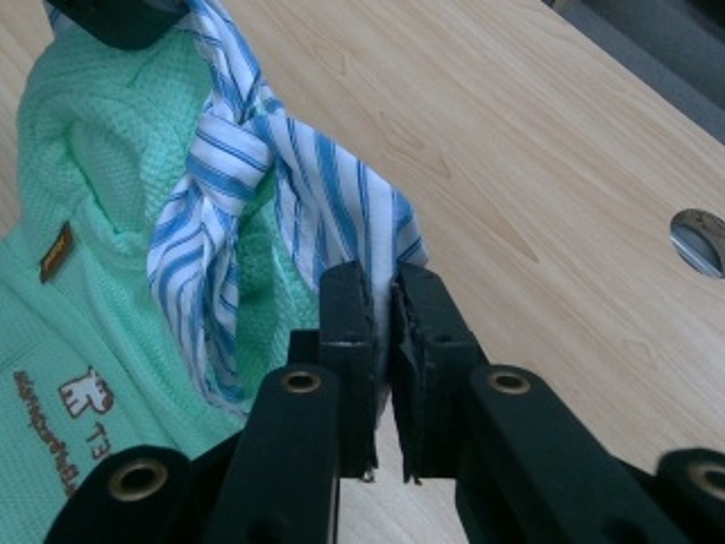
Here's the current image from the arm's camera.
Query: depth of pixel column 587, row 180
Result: About 12.7 inches.
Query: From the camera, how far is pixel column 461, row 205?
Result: About 11.6 inches.
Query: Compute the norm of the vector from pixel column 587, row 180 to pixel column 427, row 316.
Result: About 11.3 inches.
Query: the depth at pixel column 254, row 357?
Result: About 4.4 inches.
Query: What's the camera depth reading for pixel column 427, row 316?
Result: About 3.1 inches.
